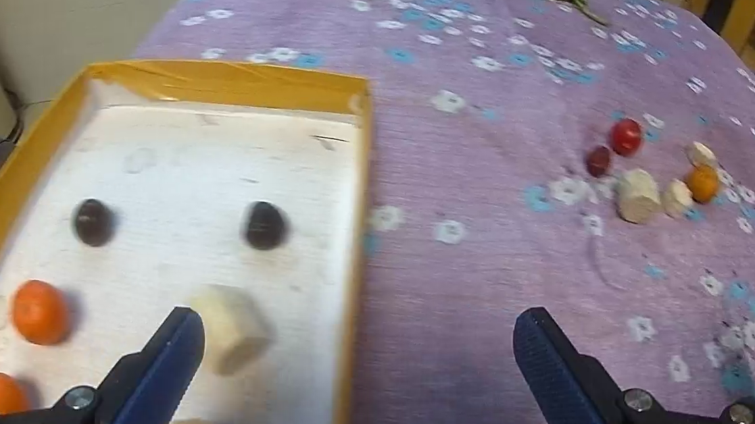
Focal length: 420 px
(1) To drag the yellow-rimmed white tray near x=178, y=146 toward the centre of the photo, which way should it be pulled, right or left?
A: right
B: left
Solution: A
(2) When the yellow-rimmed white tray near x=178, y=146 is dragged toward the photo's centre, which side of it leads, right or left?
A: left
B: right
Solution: B
